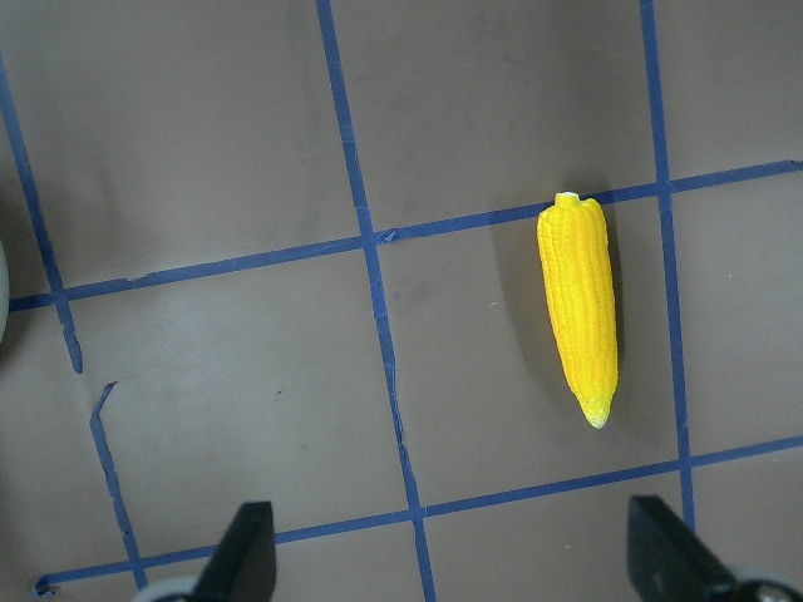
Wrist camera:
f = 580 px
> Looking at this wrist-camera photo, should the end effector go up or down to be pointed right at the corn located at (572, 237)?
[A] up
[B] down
[A]
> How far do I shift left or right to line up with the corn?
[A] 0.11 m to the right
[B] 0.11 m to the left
[A]
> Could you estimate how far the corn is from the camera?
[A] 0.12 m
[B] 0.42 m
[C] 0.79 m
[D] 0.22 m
[B]
